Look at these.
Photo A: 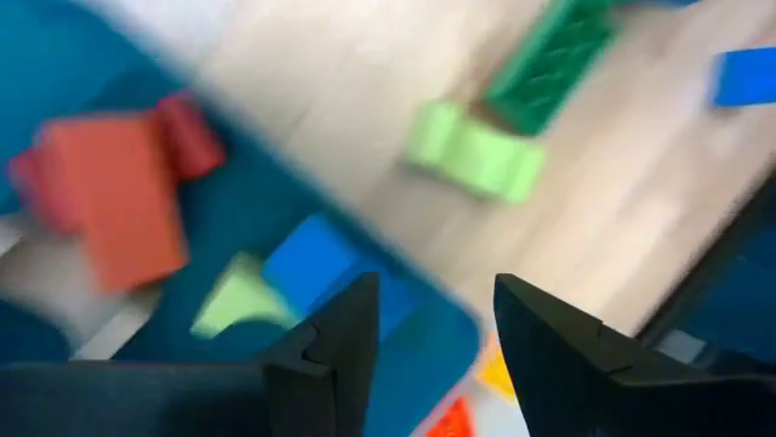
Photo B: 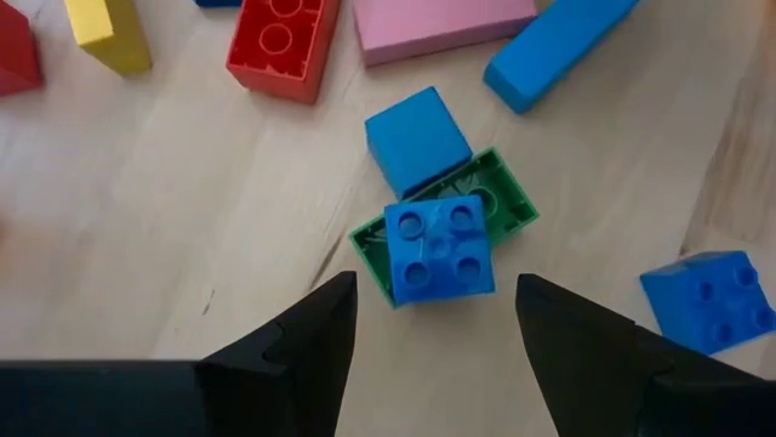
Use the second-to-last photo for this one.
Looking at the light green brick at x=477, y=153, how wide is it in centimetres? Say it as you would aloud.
Three centimetres.
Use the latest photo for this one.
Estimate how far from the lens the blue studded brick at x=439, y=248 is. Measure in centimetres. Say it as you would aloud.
Twelve centimetres.
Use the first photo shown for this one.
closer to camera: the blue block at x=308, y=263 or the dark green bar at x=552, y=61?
The blue block.
